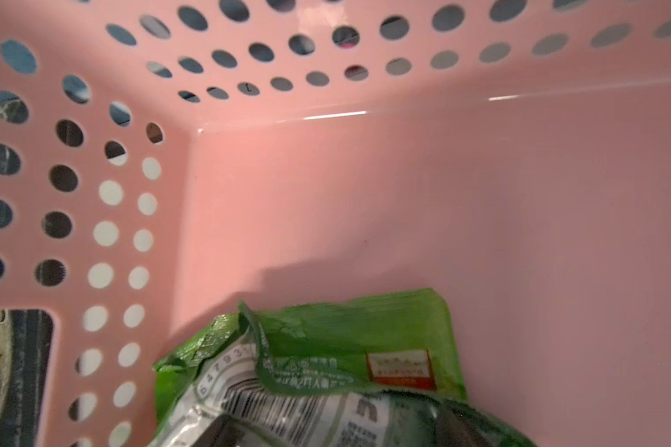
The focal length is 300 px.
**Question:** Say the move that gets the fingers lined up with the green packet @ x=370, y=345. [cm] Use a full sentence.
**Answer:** In its own frame, the gripper should go toward the green packet @ x=370, y=345 by 1.5 centimeters to the right and 1.0 centimeters up.

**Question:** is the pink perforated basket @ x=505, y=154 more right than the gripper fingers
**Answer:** Yes.

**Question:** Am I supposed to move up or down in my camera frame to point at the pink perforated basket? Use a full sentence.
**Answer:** For the jaws to point directly at the pink perforated basket, the camera frame direction is up.

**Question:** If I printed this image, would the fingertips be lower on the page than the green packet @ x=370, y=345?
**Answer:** Yes.

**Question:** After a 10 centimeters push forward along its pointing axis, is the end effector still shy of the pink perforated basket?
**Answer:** No.

